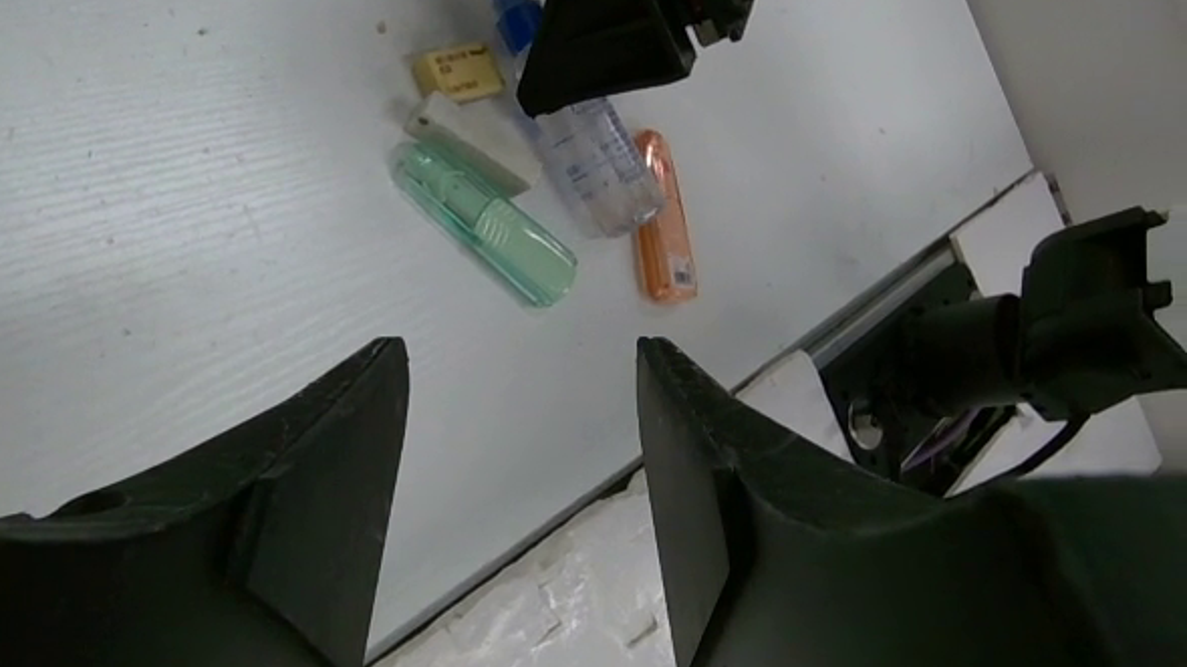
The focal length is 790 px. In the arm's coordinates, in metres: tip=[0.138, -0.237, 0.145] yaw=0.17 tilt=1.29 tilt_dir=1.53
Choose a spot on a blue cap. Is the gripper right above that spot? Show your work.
Blue cap: pixel (516, 9)
Going straight down, the gripper lands at: (282, 431)
Gap right in the image ~ 0.076 m
Gap up in the image ~ 0.182 m
Image right, in the arm's axes = (cos(yaw), sin(yaw)) = (cos(0.17), sin(0.17)) = (0.986, 0.169)
Image up, in the arm's axes = (-sin(yaw), cos(yaw)) = (-0.169, 0.986)
Move = gap right * image right + gap up * image up = 0.076 * (0.986, 0.169) + 0.182 * (-0.169, 0.986) = (0.044, 0.192) m
New position = tip + move = (0.138, -0.237) + (0.044, 0.192) = (0.182, -0.045) m
Length of the move = sqrt(0.044**2 + 0.192**2) = 0.197 m
Lined up (within 0.02 m)? 0.197 >= 0.02, so no
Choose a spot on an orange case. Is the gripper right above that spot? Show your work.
Orange case: pixel (670, 281)
Going straight down, the gripper lands at: (282, 431)
Gap right in the image ~ 0.165 m
Gap up in the image ~ 0.077 m
Image right, in the arm's axes = (cos(yaw), sin(yaw)) = (cos(0.17), sin(0.17)) = (0.986, 0.169)
Image up, in the arm's axes = (-sin(yaw), cos(yaw)) = (-0.169, 0.986)
Move = gap right * image right + gap up * image up = 0.165 * (0.986, 0.169) + 0.077 * (-0.169, 0.986) = (0.150, 0.104) m
New position = tip + move = (0.138, -0.237) + (0.150, 0.104) = (0.288, -0.133) m
Length of the move = sqrt(0.150**2 + 0.104**2) = 0.183 m
Lined up (within 0.02 m)? 0.183 >= 0.02, so no
